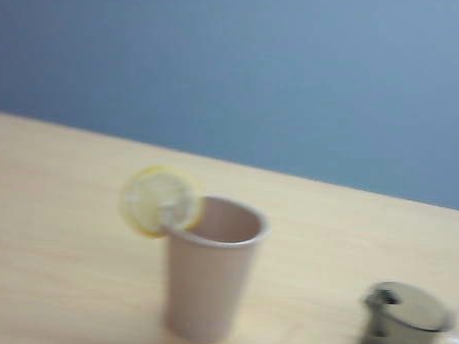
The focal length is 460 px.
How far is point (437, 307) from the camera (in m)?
0.35
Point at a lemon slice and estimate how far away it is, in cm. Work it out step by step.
Position in the image: (159, 201)
Opposite edges: (121, 213), (194, 189)
Size in pixels = sqrt((194 - 121)^2 + (213 - 189)^2) = 77 px
True size ≈ 5.2 cm
Depth = focal length * true size / size in pixels = 460 * 5.2 / 77 = 31.1 cm
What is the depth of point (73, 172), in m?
0.56
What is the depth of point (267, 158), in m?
0.72
